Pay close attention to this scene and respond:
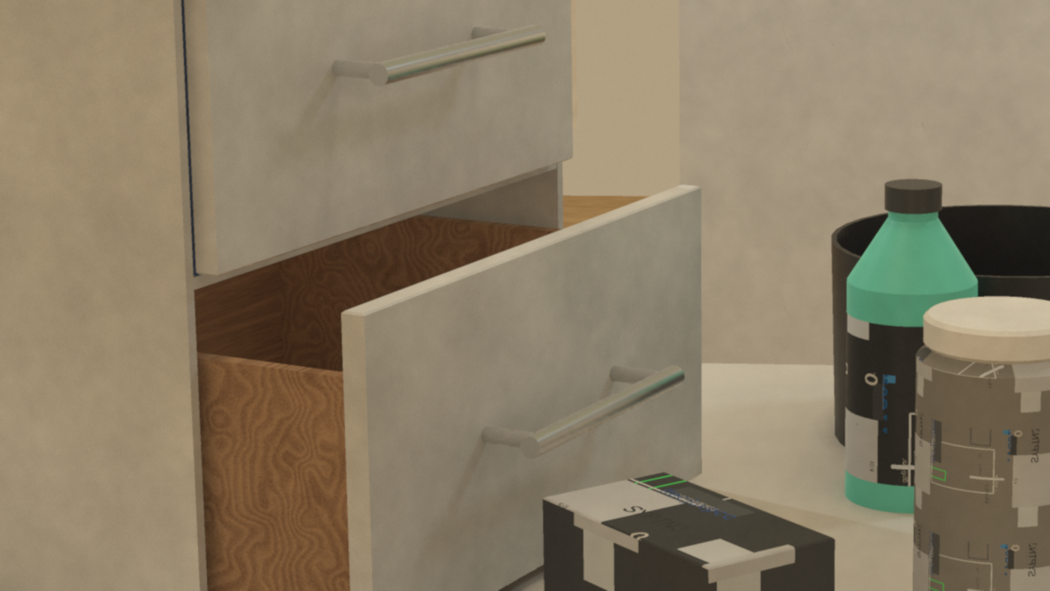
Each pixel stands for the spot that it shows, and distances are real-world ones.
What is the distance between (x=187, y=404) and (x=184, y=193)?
97mm

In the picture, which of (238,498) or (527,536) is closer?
(238,498)

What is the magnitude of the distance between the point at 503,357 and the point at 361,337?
0.123m

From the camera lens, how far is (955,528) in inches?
49.19

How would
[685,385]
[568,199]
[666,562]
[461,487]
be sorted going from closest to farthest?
1. [666,562]
2. [461,487]
3. [685,385]
4. [568,199]

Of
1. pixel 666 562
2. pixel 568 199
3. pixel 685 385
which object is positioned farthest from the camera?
pixel 568 199

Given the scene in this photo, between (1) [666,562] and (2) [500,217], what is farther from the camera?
(2) [500,217]

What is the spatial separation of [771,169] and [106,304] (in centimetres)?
163.7

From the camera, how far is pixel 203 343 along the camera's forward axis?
61.78 inches

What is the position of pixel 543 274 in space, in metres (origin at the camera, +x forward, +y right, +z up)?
(1.347, 0.009, 0.010)

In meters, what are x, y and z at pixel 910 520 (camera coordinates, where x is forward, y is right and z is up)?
(1.460, 0.201, -0.117)

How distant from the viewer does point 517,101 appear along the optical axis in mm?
1464

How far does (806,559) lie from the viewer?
1217mm

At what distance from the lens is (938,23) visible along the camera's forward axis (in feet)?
9.157

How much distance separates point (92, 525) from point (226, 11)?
0.832 feet

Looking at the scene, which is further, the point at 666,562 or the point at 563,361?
the point at 563,361

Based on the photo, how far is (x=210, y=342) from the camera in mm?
1575

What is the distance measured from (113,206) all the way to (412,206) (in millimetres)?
180

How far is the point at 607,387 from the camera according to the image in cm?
141.7

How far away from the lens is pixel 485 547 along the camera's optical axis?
4.347 ft

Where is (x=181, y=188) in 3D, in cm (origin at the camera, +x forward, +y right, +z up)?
(123.9, -15.3, 4.7)

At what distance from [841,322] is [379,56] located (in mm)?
366

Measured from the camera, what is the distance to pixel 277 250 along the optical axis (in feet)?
4.223
